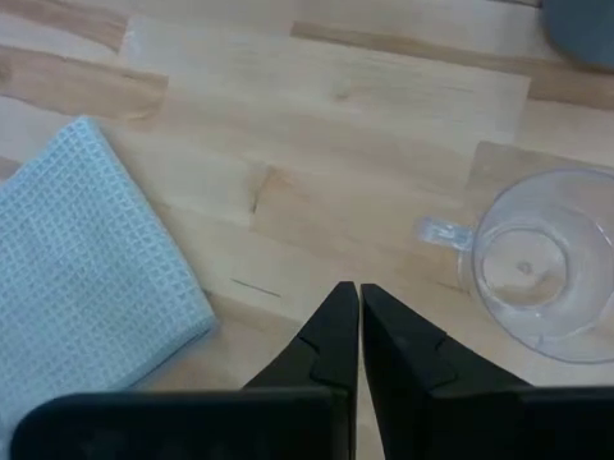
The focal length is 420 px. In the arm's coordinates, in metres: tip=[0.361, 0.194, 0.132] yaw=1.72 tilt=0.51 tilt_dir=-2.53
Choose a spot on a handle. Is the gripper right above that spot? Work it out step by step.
Handle: at (439, 231)
Spot straight below the gripper: (403, 282)
Offset right in the image ~ 0.021 m
Offset up in the image ~ 0.029 m
Image right, in the arm's axes = (cos(yaw), sin(yaw)) = (cos(1.72), sin(1.72)) = (-0.149, 0.989)
Image up, in the arm's axes = (-sin(yaw), cos(yaw)) = (-0.989, -0.149)
Move = offset right * image right + offset up * image up = 0.021 * (-0.149, 0.989) + 0.029 * (-0.989, -0.149) = (-0.032, 0.016) m
Target = tip + move = (0.361, 0.194) + (-0.032, 0.016) = (0.329, 0.210) m
Length of the move = sqrt((-0.032)**2 + 0.016**2) = 0.036 m
Lined up (within 0.02 m)? 0.036 >= 0.02, so no
